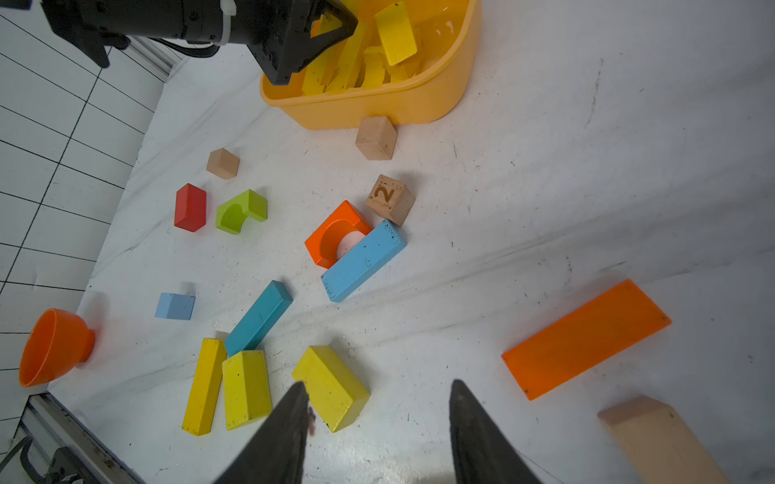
Measure how far the plain wooden cube is from the gripper's fingertips.
A) 22.6 cm
B) 80.2 cm
C) 42.6 cm
A

Measure how far the light-blue bar at (363, 261) is from the gripper's fingertips.
A) 16.1 cm
B) 4.2 cm
C) 8.2 cm
A

Measure how far the teal bar at (257, 318) is from the gripper's fingertips.
A) 23.8 cm
B) 34.0 cm
C) 48.7 cm
D) 69.7 cm
A

Measure how far the red block at (191, 207) is from the gripper's fingertips.
A) 161.6 cm
B) 42.4 cm
C) 82.8 cm
B

Measure how far the orange arch block at (336, 235) is from the gripper's fingertips.
A) 19.5 cm
B) 31.8 cm
A

Measure how far the flat orange bar at (588, 340) is from the gripper's fingertips.
A) 135.9 cm
B) 31.2 cm
C) 65.1 cm
D) 15.0 cm
D

From where this photo was taken, how far away is the short yellow rectangular block at (331, 386)?
A) 10.5 cm
B) 21.7 cm
B

Looking down from my wrist, is the long yellow bar at (204, 384) off to my left?
A) No
B) Yes
B

